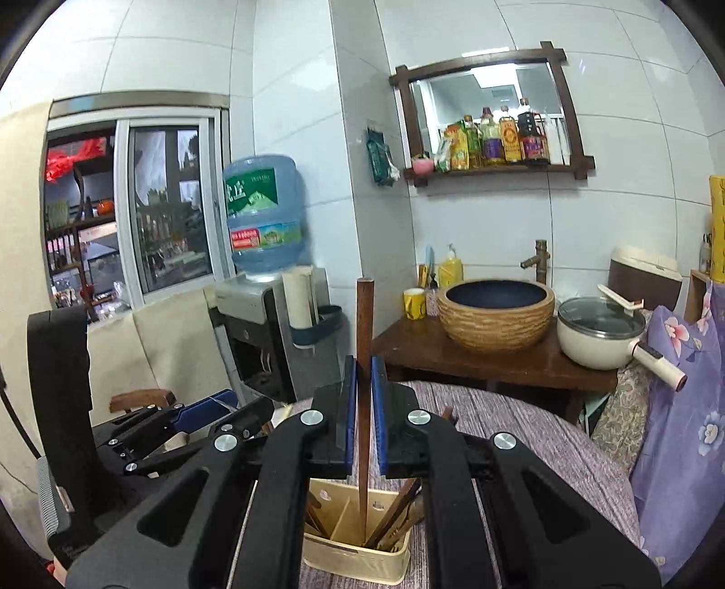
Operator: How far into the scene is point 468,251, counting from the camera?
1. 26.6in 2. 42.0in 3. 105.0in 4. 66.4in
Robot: 2
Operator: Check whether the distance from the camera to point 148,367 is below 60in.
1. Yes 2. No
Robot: 1
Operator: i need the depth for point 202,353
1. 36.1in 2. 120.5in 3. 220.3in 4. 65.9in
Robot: 1
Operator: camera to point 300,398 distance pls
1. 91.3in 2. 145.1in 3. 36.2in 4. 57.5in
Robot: 3
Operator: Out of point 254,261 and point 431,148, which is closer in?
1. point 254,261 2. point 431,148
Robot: 1
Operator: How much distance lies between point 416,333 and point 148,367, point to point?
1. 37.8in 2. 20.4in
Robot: 1
